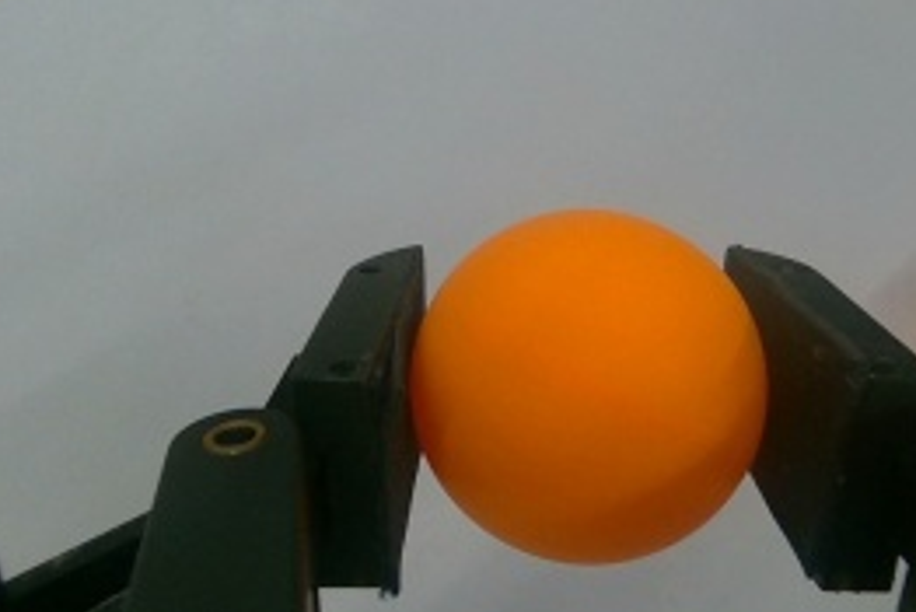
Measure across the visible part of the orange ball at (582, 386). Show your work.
True size ≈ 4.1 cm
Opposite edges: (410, 386), (763, 386)
Apparent size = 763 − 410 = 353 px
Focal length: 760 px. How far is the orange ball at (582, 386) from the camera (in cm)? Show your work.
Depth = focal length × true size / apparent size = 760 × 4.1 / 353 = 8.8 cm
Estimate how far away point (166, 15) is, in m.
0.242
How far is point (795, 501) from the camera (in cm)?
8.5
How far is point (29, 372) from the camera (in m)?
0.183
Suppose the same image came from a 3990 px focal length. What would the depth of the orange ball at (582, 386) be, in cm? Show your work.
Depth = focal length × true size / apparent size = 3990 × 4.1 / 353 = 46.3 cm
